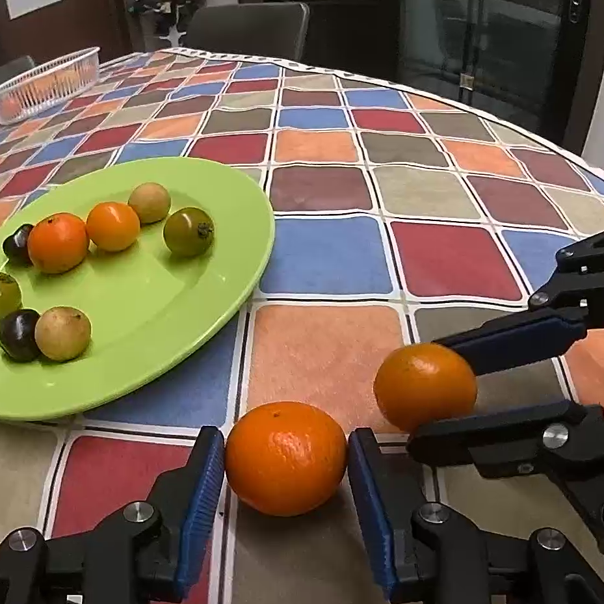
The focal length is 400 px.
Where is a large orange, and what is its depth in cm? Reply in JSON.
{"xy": [285, 458], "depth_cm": 11.2}
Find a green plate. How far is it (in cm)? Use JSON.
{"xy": [173, 311], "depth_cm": 18.1}
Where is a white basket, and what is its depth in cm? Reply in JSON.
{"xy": [43, 85], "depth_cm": 54.2}
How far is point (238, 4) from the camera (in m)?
0.59
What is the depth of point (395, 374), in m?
0.12
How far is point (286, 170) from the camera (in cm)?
28.5
